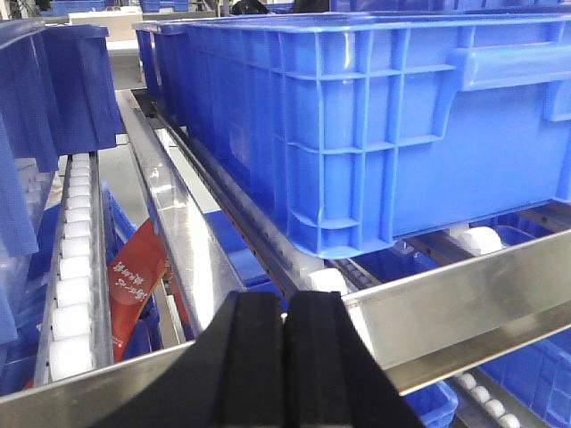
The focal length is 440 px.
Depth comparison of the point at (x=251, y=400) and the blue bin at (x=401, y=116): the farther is the blue bin at (x=401, y=116).
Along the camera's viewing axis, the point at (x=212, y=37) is 470 mm out.
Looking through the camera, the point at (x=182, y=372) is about 77 mm away.
